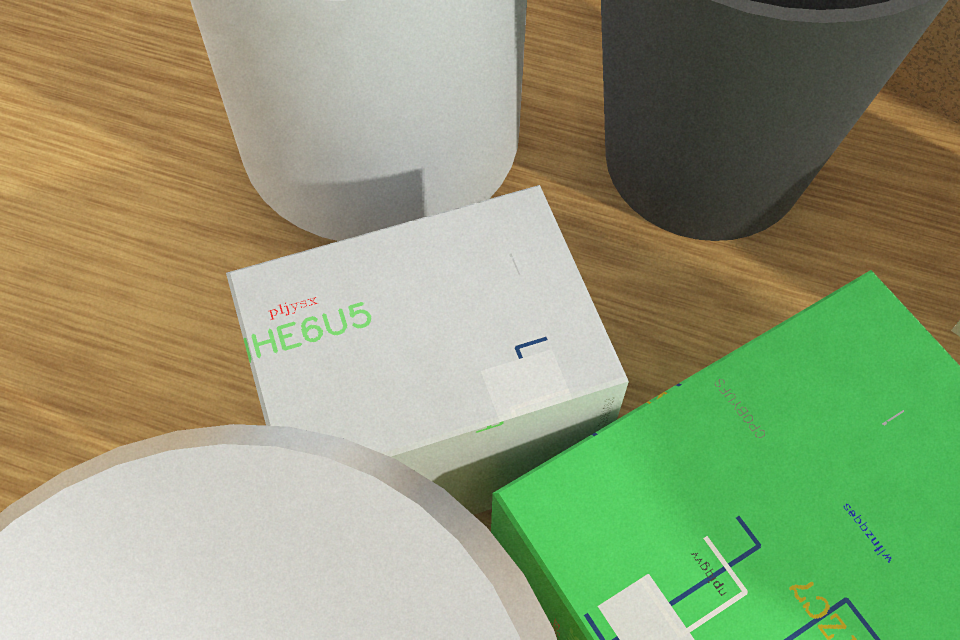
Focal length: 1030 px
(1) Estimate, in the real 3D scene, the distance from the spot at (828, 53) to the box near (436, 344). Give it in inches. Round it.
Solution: 3
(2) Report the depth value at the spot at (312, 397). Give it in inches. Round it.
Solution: 7
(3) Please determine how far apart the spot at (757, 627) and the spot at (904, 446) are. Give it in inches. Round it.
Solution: 2
